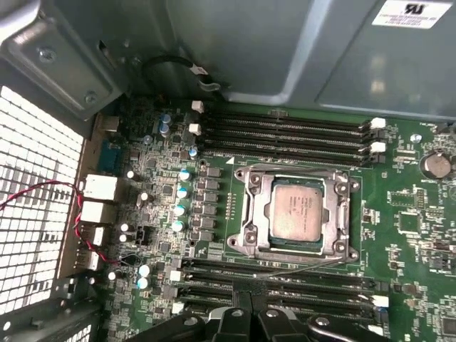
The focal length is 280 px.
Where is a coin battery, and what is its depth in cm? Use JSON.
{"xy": [435, 165], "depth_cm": 22.7}
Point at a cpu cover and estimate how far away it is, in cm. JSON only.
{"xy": [335, 214], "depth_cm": 22.0}
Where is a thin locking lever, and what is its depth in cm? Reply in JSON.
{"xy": [299, 269], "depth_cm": 21.7}
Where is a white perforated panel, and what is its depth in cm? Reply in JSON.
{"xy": [29, 214], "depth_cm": 15.9}
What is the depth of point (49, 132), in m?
0.17
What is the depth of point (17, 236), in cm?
15.2
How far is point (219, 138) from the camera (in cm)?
23.9
